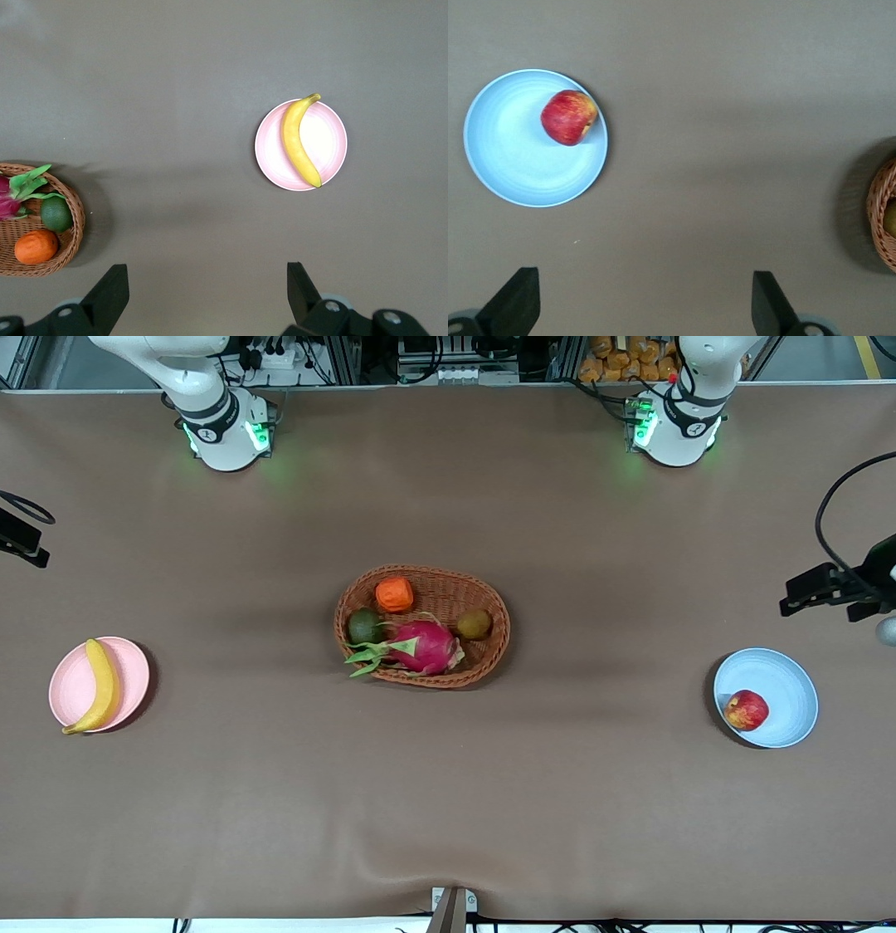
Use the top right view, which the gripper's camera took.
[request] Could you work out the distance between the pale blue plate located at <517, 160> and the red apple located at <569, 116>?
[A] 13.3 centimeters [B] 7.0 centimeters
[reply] A
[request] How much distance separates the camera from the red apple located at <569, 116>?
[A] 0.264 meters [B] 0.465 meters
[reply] B
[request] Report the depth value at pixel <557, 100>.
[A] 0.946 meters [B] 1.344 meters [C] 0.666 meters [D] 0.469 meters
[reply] D
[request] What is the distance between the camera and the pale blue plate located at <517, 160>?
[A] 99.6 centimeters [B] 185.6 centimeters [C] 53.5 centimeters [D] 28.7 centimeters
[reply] C
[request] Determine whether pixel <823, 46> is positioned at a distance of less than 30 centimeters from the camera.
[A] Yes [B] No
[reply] B
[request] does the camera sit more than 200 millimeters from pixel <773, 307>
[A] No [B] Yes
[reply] A
